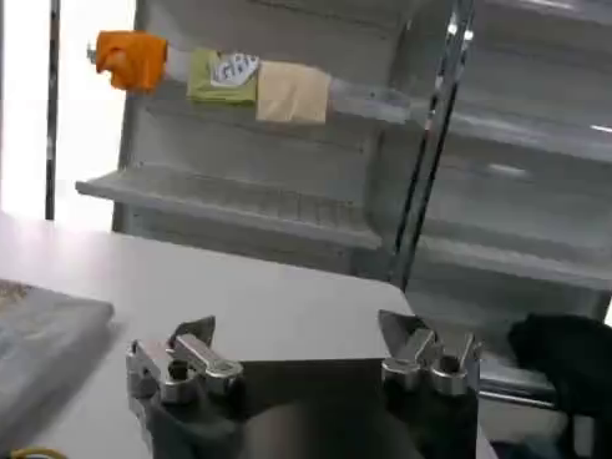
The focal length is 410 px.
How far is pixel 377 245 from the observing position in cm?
121.2

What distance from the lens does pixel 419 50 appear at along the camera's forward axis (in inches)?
47.40

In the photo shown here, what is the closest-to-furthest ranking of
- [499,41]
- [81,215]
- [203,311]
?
[203,311], [499,41], [81,215]

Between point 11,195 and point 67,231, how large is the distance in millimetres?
1528

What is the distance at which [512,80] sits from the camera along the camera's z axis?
142.9 centimetres

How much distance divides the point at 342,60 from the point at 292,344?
1.258 meters

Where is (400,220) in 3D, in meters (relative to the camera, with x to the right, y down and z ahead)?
(0.252, -0.024, 1.116)

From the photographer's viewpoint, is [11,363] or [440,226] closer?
[11,363]

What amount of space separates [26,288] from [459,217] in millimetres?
1441

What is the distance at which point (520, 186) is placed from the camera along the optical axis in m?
1.530

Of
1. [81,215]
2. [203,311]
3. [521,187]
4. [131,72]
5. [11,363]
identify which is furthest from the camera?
[81,215]

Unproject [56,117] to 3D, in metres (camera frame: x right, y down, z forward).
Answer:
(-0.641, -0.286, 1.033)

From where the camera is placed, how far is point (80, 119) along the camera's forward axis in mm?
1694

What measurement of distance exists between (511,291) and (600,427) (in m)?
0.550

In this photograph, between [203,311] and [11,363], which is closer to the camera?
[11,363]

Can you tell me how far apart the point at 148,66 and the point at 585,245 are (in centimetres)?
163.6

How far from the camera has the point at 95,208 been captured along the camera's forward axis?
1774mm

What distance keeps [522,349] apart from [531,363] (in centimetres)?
9.8

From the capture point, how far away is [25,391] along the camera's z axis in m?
0.275

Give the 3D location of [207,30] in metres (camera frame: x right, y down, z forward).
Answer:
(-0.345, -0.693, 1.435)

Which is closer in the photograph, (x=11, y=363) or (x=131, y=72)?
(x=11, y=363)

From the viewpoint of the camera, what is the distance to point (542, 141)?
3.886ft

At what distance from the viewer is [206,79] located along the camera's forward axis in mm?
1094
